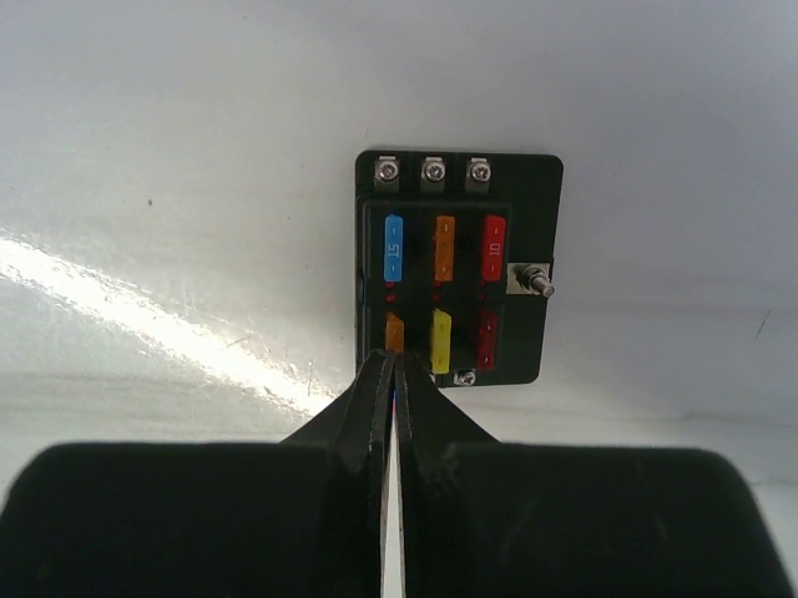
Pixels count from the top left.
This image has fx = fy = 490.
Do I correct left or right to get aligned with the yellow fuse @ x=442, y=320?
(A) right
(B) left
(A)
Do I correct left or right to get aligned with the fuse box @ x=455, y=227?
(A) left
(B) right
(B)
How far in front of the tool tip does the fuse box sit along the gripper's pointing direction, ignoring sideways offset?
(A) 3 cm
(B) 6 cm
(A)
